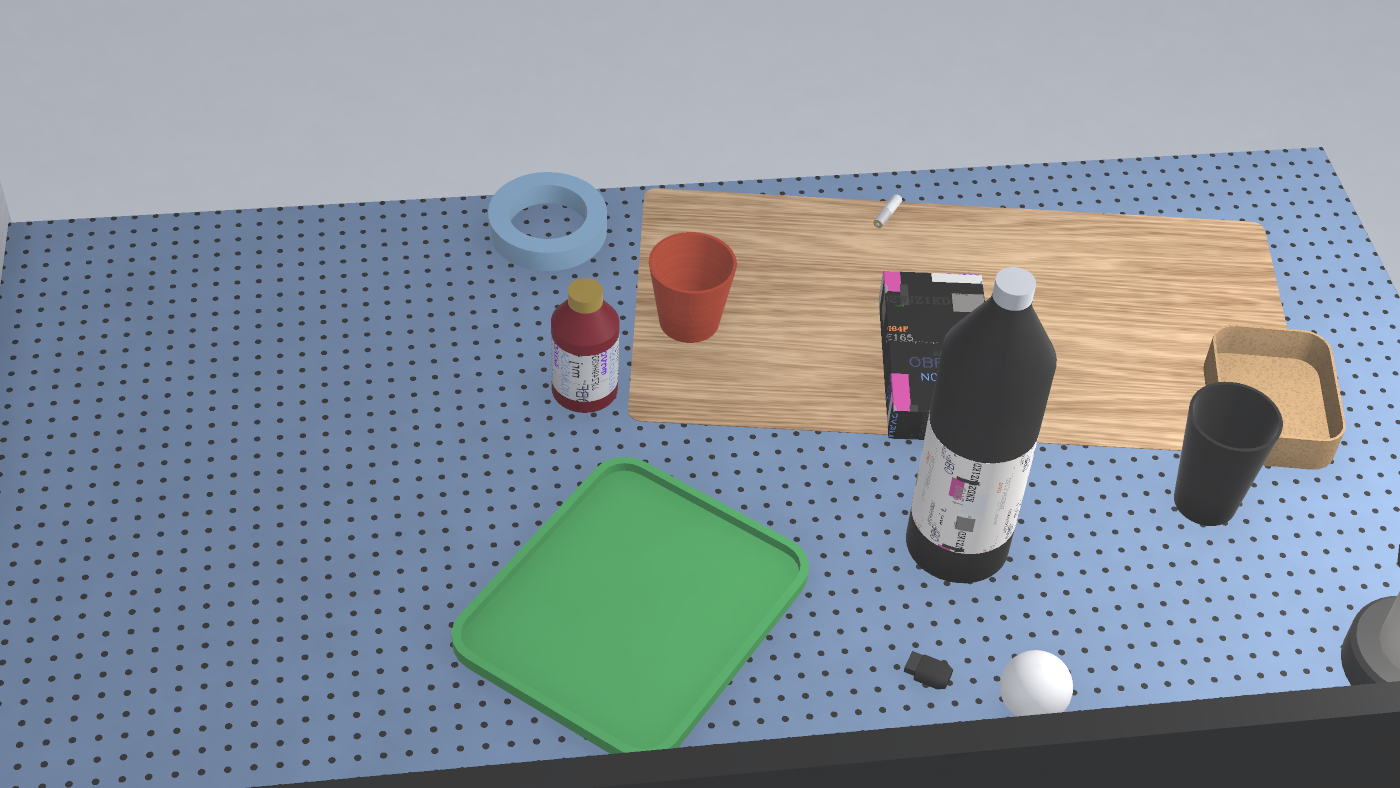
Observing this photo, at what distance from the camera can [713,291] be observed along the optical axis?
1.82 metres

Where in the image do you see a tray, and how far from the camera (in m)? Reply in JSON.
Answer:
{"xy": [631, 608], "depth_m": 1.673}

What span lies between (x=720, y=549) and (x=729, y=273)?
27.8cm

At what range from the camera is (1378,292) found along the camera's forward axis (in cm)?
196.9

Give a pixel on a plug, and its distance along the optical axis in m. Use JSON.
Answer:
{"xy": [928, 670], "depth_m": 1.633}

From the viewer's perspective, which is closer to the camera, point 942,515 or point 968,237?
point 942,515

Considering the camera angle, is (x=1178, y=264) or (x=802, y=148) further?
(x=802, y=148)

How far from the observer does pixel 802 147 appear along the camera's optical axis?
3320 mm

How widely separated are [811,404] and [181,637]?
583mm

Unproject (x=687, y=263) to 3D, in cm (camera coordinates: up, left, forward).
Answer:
(12.0, 1.2, 188.8)

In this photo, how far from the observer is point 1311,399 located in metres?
1.86

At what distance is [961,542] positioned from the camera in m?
1.67

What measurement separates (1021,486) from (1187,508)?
201 mm

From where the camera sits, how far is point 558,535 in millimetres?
1720

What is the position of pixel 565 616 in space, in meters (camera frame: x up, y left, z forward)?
(-0.181, 0.109, 1.664)

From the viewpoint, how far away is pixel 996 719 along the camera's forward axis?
1140mm

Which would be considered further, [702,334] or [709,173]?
[709,173]

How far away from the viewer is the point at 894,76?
11.331ft

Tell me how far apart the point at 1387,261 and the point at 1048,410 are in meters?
1.57
